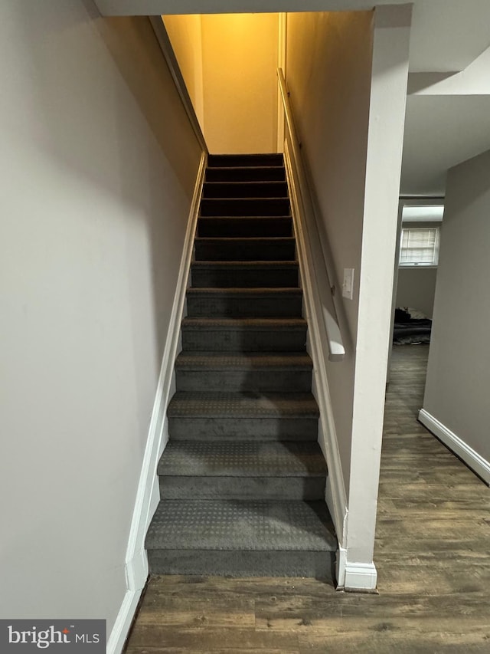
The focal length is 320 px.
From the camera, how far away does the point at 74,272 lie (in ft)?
2.88

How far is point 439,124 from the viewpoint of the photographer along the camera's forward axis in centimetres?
164

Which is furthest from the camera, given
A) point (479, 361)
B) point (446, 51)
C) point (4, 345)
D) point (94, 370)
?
point (479, 361)

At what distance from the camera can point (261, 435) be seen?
174 cm

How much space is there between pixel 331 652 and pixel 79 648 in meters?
0.84

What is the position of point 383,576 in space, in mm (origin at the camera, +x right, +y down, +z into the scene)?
(603, 1089, 1392)

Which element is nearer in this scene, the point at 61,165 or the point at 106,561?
the point at 61,165

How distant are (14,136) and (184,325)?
1.47 meters

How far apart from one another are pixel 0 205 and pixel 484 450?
8.85 feet

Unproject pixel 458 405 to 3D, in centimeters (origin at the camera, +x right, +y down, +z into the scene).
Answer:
(156, 57, 233)

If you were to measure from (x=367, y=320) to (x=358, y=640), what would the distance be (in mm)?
1163

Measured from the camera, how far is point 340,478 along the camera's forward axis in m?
1.37

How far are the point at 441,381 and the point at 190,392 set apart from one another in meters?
1.99

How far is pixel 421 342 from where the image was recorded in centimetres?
582

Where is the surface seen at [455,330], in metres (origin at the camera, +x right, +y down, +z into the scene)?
(1.57, 0.03, 2.37)

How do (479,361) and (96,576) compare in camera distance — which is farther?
(479,361)

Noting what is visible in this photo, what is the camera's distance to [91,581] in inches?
37.6

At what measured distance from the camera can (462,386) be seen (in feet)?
7.51

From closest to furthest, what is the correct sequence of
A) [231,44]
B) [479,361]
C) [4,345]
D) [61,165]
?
[4,345] < [61,165] < [479,361] < [231,44]

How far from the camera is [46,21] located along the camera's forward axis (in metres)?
0.77

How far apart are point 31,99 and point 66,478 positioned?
2.97ft

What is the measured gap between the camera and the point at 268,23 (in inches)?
153
